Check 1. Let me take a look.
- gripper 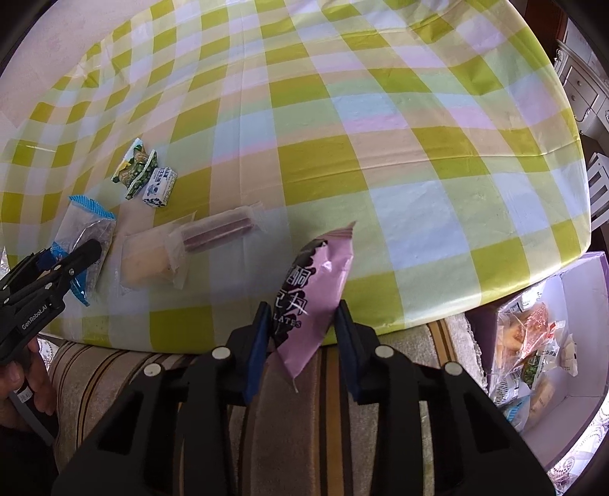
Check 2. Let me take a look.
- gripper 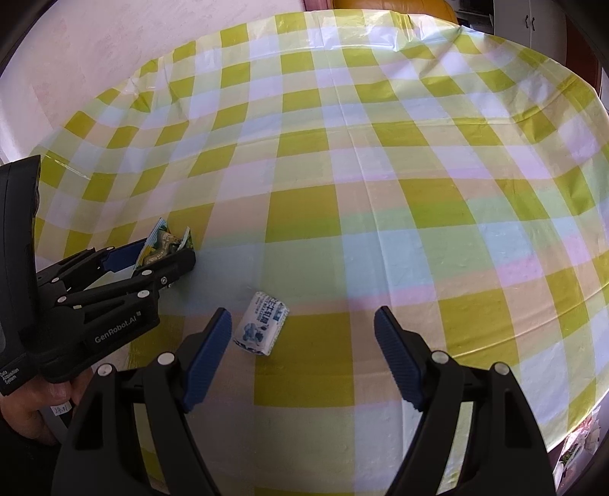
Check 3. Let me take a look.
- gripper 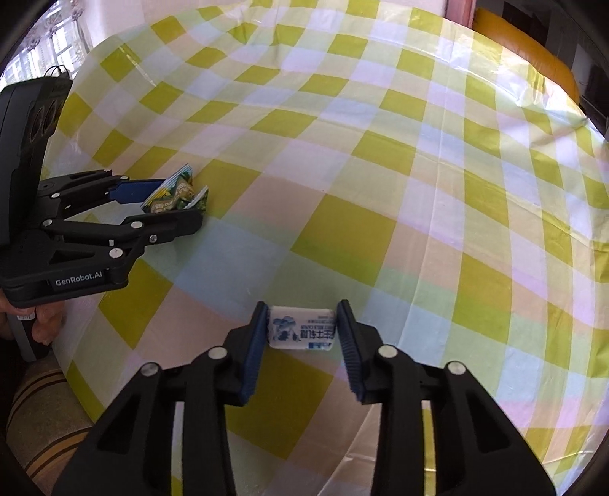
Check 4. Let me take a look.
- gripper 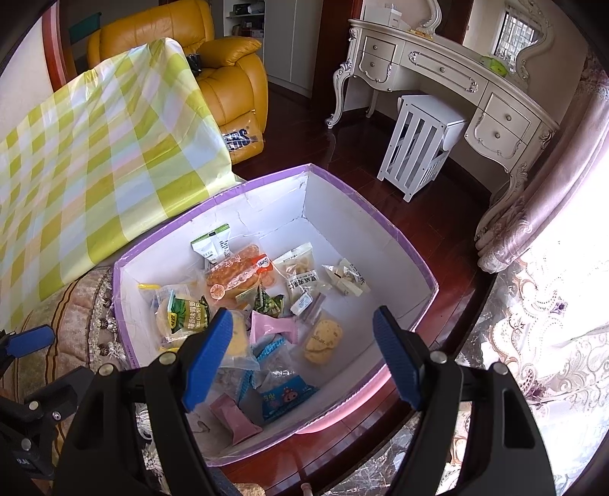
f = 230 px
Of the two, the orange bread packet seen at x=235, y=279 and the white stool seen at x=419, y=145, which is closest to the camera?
The orange bread packet.

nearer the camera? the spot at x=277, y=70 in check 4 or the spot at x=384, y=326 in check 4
The spot at x=384, y=326 in check 4.

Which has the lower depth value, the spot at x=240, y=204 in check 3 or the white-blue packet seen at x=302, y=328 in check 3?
The white-blue packet seen at x=302, y=328 in check 3.

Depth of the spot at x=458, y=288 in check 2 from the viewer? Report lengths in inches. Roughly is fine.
5 inches.

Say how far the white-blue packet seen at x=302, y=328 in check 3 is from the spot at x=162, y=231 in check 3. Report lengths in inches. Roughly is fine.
4 inches.

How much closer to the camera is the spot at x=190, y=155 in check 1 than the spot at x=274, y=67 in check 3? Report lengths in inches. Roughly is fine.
4 inches.

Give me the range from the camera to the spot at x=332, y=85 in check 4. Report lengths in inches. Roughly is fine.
50 inches.

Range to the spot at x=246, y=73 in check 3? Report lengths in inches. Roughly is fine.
11 inches.

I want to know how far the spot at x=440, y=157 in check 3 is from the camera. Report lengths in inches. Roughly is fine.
8 inches.

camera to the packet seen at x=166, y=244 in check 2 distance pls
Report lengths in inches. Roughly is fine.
6 inches.

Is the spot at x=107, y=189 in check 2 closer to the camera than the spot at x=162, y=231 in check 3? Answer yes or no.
No.

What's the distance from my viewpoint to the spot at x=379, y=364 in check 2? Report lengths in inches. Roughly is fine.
4 inches.

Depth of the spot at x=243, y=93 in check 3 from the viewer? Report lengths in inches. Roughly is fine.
11 inches.

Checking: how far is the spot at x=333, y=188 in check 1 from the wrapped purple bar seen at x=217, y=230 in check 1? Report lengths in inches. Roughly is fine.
3 inches.

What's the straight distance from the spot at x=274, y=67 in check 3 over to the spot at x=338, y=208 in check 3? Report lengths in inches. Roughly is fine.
12 inches.

